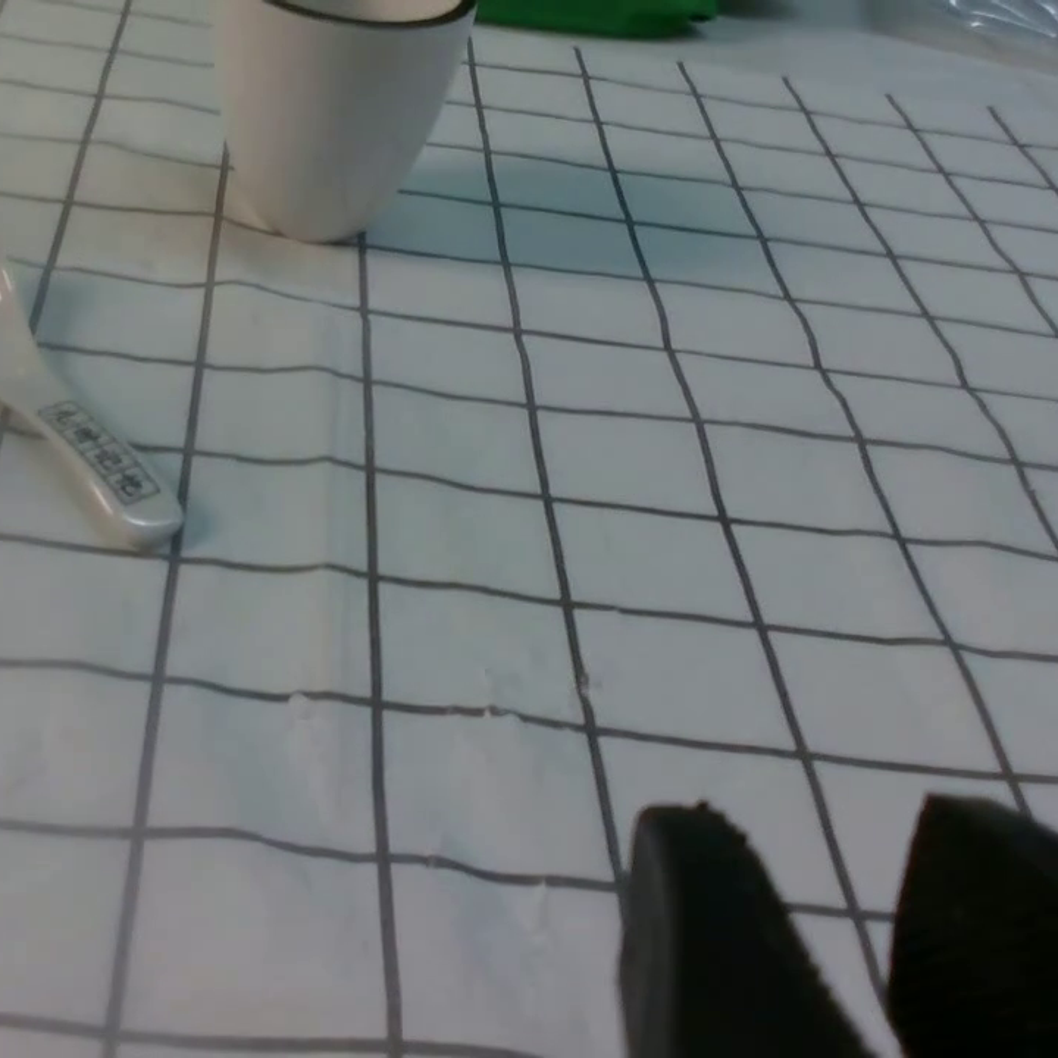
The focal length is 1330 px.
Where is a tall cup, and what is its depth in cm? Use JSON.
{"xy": [331, 109], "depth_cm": 37.9}
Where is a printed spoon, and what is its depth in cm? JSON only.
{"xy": [0, 346], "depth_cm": 34.5}
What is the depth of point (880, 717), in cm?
30.1
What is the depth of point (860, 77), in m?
0.592
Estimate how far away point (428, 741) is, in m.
0.277
